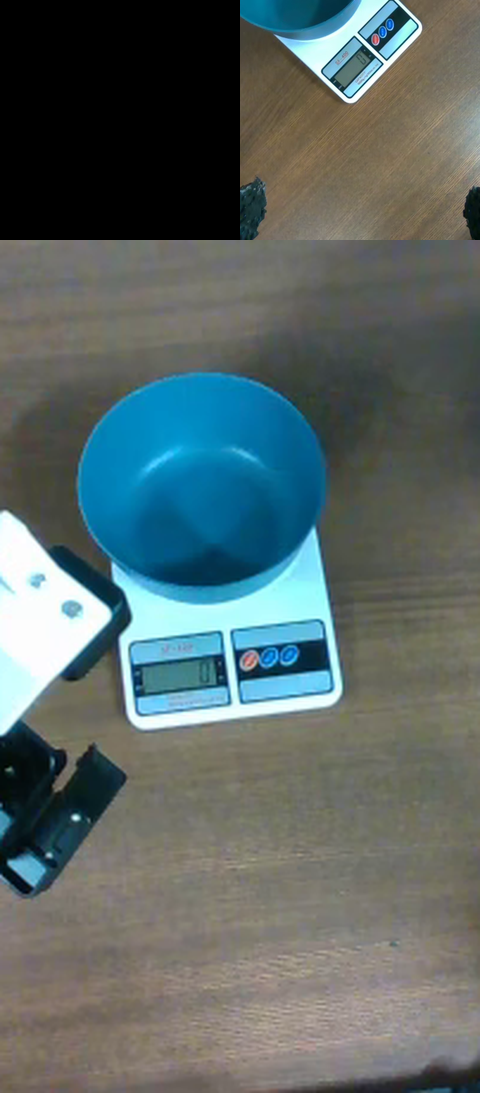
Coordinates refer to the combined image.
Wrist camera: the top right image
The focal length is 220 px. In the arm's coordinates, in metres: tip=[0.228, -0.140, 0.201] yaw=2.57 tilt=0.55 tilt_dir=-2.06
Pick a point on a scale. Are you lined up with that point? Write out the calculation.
Scale: at (362, 60)
Going straight down, the gripper lands at: (375, 157)
Offset right in the picture ≈ -0.017 m
Offset up in the picture ≈ 0.132 m
Picture right, in the arm's axes = (cos(yaw), sin(yaw)) = (cos(2.57), sin(2.57)) = (-0.841, 0.541)
Picture up, in the arm's axes = (-sin(yaw), cos(yaw)) = (-0.541, -0.841)
Move = offset right * picture right + offset up * picture up = -0.017 * (-0.841, 0.541) + 0.132 * (-0.541, -0.841) = (-0.057, -0.120) m
New position = tip + move = (0.228, -0.140) + (-0.057, -0.120) = (0.171, -0.260) m
Distance to move = sqrt((-0.057)^2 + (-0.120)^2) = 0.133 m
Lined up (within 0.02 m)? 0.133 >= 0.02, so no
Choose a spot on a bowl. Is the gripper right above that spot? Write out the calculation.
Bowl: at (292, 16)
Going straight down, the gripper lands at: (375, 157)
Offset right in the picture ≈ -0.119 m
Offset up in the picture ≈ 0.198 m
Picture right, in the arm's axes = (cos(yaw), sin(yaw)) = (cos(2.57), sin(2.57)) = (-0.841, 0.541)
Picture up, in the arm's axes = (-sin(yaw), cos(yaw)) = (-0.541, -0.841)
Move = offset right * picture right + offset up * picture up = -0.119 * (-0.841, 0.541) + 0.198 * (-0.541, -0.841) = (-0.007, -0.231) m
New position = tip + move = (0.228, -0.140) + (-0.007, -0.231) = (0.221, -0.371) m
Distance to move = sqrt((-0.007)^2 + (-0.231)^2) = 0.231 m
Lined up (within 0.02 m)? 0.231 >= 0.02, so no
